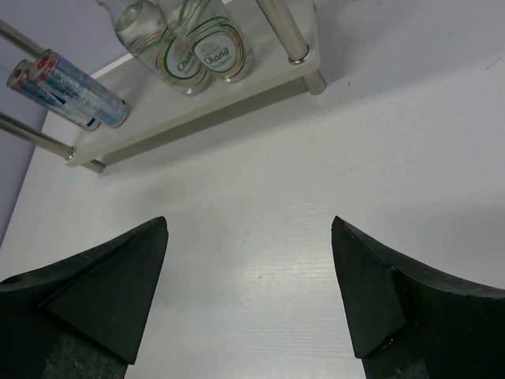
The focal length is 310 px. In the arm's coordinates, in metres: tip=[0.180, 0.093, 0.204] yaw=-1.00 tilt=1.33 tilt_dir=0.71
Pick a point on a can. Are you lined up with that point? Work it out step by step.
Can: at (53, 73)
Where the gripper would land if it went straight down: (357, 277)
Error right in the image ≈ -0.331 m
Error up in the image ≈ 0.272 m
Image right, in the arm's axes = (cos(yaw), sin(yaw)) = (cos(-1.00), sin(-1.00)) = (0.540, -0.841)
Image up, in the arm's axes = (-sin(yaw), cos(yaw)) = (0.841, 0.540)
Move = error right × image right + error up × image up = -0.331 × (0.540, -0.841) + 0.272 × (0.841, 0.540) = (0.050, 0.425) m
New position = tip + move = (0.180, 0.093) + (0.050, 0.425) = (0.230, 0.518) m
Length of the move = √(0.050² + 0.425²) = 0.428 m
Lined up (within 0.02 m)? 0.428 ≥ 0.02, so no
